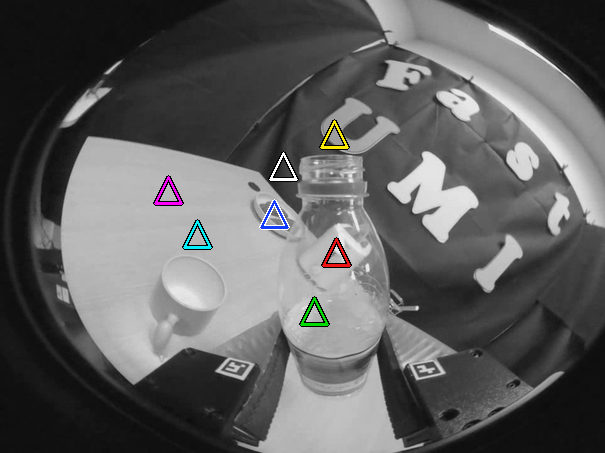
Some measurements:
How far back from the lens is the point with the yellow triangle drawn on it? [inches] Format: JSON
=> {"answer_in": 35.1}
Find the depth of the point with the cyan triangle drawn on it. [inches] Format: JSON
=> {"answer_in": 17.1}
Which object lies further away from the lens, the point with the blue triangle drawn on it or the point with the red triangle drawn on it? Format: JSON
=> {"answer": "point with the blue triangle drawn on it"}
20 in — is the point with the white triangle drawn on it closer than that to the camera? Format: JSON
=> {"answer": false}
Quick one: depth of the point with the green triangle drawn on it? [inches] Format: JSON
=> {"answer_in": 3.6}
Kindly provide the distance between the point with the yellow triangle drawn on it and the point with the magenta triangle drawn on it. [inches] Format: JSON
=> {"answer_in": 30.1}
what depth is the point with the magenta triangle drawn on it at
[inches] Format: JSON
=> {"answer_in": 18.5}
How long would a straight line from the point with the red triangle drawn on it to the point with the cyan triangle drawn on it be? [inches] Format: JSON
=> {"answer_in": 17.1}
